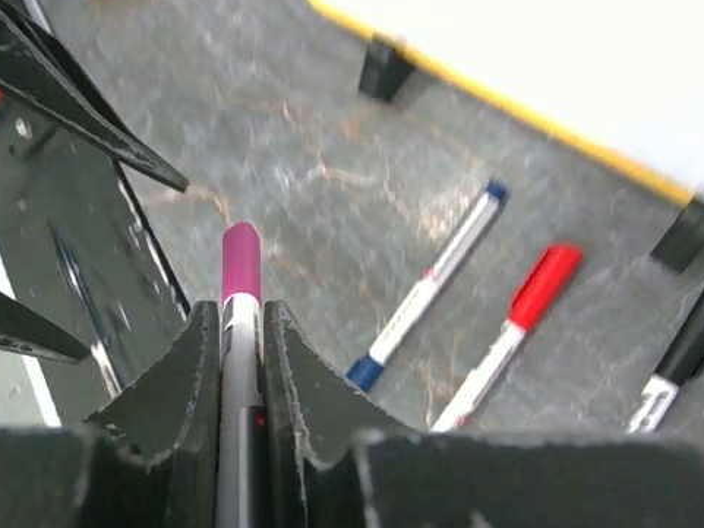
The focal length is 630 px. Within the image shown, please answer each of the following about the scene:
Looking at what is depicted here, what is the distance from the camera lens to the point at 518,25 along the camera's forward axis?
0.876 ft

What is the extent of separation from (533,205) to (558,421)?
9.5 cm

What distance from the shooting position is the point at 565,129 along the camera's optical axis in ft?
0.920

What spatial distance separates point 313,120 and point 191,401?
0.281m

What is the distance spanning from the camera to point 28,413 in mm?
394

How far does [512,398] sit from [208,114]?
0.762 ft

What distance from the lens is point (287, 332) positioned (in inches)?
4.71

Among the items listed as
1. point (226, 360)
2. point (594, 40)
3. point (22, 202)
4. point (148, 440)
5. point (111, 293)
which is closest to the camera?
point (148, 440)

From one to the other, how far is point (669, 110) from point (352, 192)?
146mm

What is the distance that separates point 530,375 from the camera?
29.4 cm

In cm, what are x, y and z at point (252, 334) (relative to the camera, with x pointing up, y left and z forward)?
(-1.5, 2.2, 13.7)

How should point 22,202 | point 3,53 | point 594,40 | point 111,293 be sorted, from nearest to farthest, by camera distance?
point 3,53 → point 594,40 → point 111,293 → point 22,202

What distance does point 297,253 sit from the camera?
1.123ft

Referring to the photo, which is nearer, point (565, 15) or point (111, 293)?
point (565, 15)

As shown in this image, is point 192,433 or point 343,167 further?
point 343,167

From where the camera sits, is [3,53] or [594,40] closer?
[3,53]

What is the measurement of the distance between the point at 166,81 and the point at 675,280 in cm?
30.1

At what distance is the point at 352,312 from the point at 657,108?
15.9cm

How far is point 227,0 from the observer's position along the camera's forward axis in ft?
1.252

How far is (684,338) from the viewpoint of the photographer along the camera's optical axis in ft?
0.882

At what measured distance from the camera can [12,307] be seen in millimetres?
207

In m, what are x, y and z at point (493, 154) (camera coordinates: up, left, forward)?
(0.052, -0.066, 0.312)

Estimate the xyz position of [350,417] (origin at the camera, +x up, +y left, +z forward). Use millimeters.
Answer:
(-20, 1, 83)
